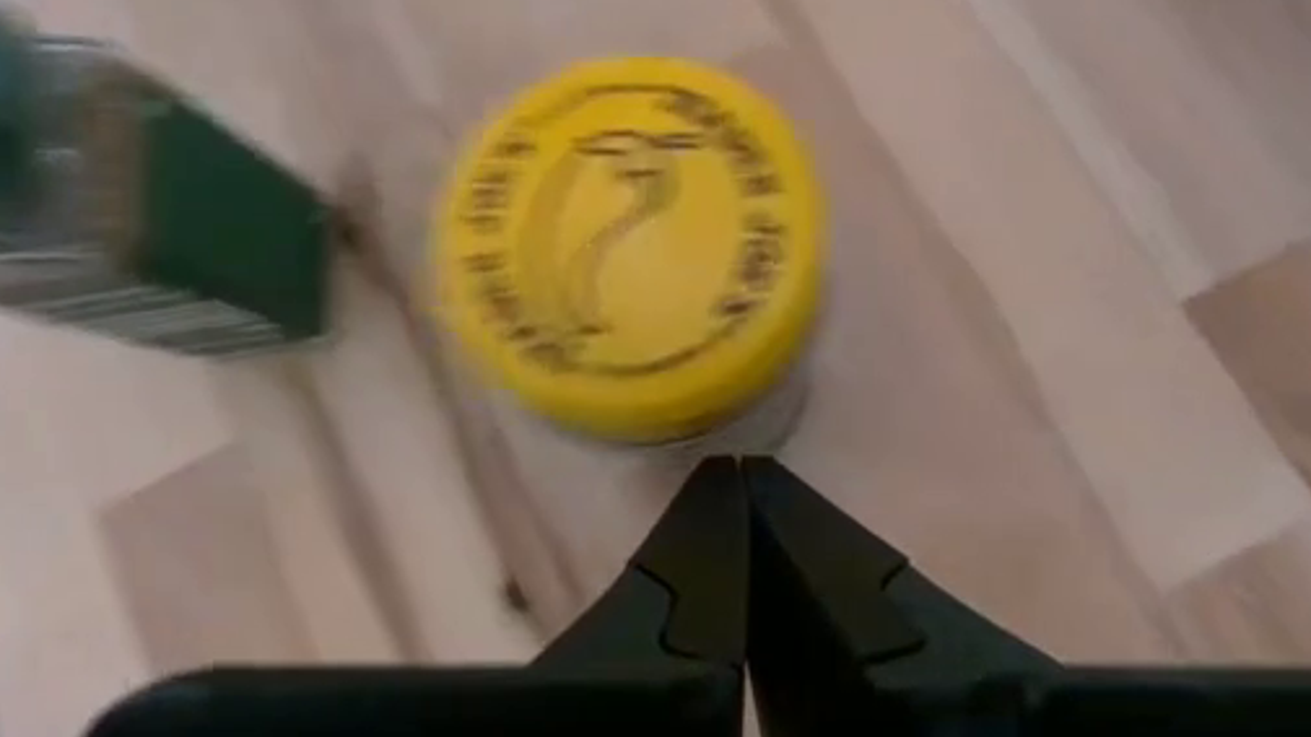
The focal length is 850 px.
Does a 3.7 centimeters opening suffice to grasp the yellow lid near (626, 247) across its width? Write 1 for yes and 0 for no.
0
please estimate depth for the yellow lid near (626, 247)
Tell me briefly.
Approximately 10.0 centimeters.
